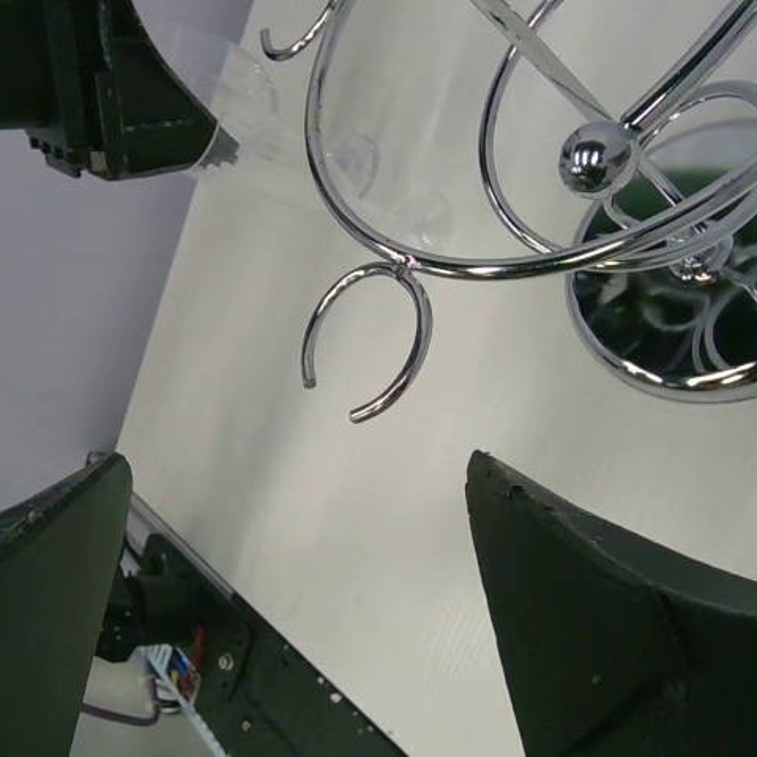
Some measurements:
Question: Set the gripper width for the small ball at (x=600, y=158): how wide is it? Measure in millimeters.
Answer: About 13 mm.

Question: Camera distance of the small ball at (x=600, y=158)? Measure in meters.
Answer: 0.109 m, roughly.

